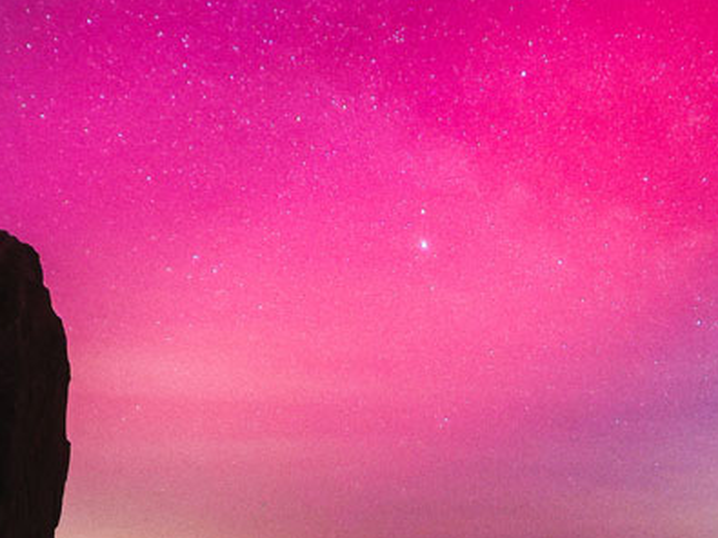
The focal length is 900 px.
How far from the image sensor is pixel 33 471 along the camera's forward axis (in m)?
5.31

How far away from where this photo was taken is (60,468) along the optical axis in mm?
5758

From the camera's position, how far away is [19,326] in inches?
210

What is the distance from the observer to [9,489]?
493cm
